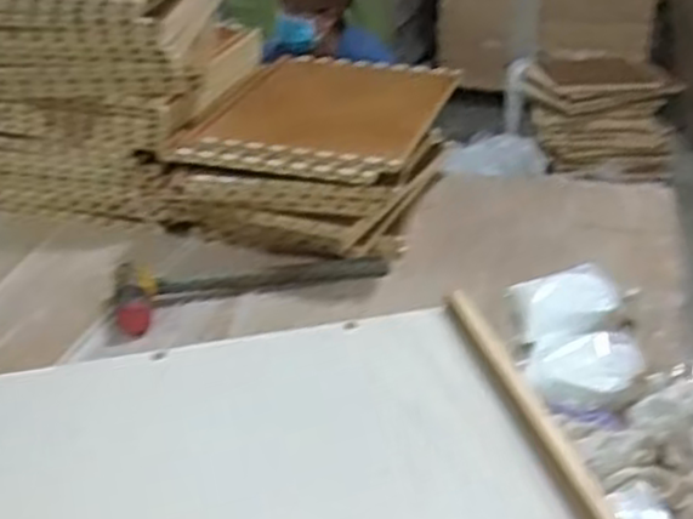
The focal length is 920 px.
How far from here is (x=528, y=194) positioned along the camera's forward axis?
1230 millimetres

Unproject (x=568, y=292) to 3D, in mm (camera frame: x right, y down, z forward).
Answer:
(241, 36, 1008)

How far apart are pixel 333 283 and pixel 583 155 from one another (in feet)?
5.95

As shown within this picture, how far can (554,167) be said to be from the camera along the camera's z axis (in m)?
2.81

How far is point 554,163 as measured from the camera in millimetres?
2812

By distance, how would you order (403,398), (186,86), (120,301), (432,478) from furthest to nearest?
1. (186,86)
2. (120,301)
3. (403,398)
4. (432,478)

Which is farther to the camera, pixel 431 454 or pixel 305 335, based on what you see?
pixel 305 335

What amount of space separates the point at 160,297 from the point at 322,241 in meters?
0.21

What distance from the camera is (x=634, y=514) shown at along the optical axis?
748 millimetres

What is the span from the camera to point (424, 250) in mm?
1166

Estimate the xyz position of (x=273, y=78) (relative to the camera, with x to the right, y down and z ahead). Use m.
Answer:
(-0.101, -0.251, 1.269)

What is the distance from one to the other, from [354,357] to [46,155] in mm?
790

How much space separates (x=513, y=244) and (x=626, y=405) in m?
0.29

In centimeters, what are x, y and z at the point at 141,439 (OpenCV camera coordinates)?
(-11.0, 9.7, 49.1)

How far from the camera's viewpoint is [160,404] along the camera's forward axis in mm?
518

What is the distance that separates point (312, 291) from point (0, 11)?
514 millimetres

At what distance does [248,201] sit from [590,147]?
6.198 feet

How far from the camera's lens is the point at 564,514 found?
441 millimetres

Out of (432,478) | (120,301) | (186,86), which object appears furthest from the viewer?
(186,86)

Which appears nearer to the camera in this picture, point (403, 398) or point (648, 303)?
point (403, 398)

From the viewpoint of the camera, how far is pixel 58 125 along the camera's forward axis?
1.19 meters

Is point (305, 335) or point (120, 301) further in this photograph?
point (120, 301)

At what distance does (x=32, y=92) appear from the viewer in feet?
3.71
